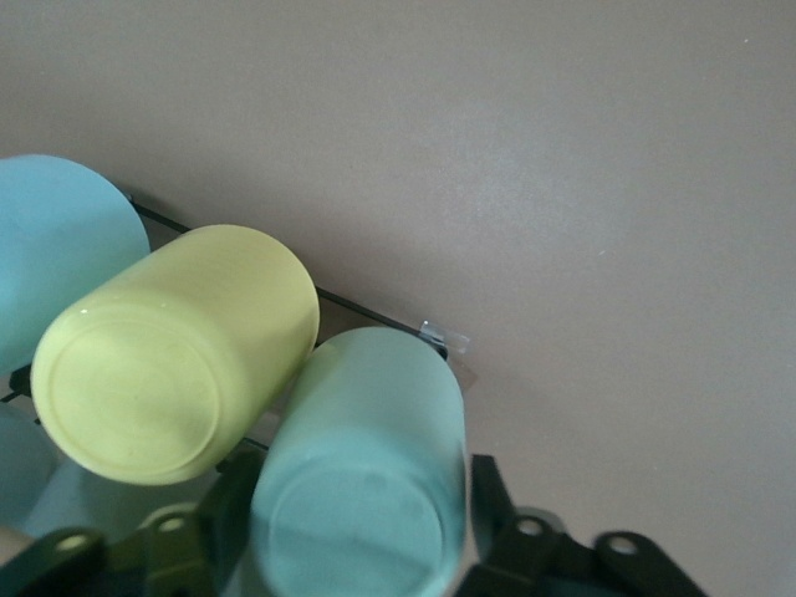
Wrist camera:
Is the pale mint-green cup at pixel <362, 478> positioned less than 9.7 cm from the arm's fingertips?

Yep

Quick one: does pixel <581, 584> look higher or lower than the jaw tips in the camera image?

Lower

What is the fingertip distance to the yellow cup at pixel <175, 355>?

7.7 cm

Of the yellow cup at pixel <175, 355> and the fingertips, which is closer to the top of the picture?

The yellow cup at pixel <175, 355>

